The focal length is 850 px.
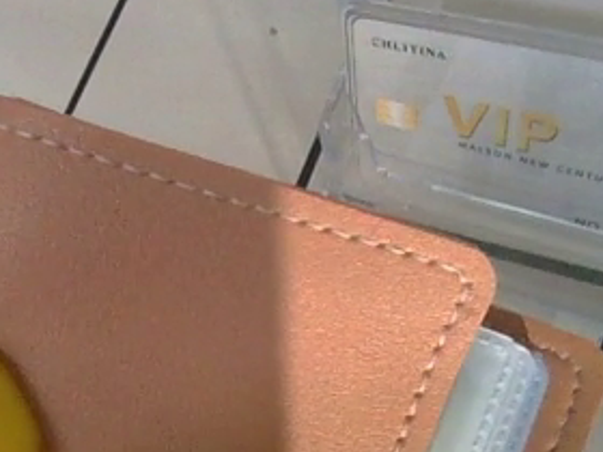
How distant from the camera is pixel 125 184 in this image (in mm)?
97

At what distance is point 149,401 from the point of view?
96 millimetres

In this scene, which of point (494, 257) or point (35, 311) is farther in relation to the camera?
point (494, 257)

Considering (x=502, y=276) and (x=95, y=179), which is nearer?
(x=95, y=179)

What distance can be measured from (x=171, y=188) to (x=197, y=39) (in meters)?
0.227

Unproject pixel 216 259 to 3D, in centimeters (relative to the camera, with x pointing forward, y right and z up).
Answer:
(9.6, -1.0, -0.4)

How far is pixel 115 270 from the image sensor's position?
9.7 cm

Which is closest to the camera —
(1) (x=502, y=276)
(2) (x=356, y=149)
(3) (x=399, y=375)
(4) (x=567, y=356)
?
(3) (x=399, y=375)

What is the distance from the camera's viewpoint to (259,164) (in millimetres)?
287

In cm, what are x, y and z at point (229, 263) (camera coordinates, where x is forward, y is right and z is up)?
(9.6, -0.8, -0.4)

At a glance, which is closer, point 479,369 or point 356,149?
point 479,369

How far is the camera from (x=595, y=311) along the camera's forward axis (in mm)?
243

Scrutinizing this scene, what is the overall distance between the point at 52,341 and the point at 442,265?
4.5cm

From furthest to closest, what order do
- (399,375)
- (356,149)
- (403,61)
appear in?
(356,149)
(403,61)
(399,375)

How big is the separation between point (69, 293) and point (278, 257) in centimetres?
2.5

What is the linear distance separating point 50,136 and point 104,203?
0.41 inches

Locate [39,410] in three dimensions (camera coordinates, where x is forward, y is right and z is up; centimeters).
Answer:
(9.7, -3.1, -2.2)

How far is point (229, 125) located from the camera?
0.972ft

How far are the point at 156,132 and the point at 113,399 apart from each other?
0.216m

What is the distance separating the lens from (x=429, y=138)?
8.87 inches

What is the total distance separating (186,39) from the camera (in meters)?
0.315

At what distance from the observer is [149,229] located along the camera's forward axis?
9.7cm

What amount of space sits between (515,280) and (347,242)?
0.164 meters
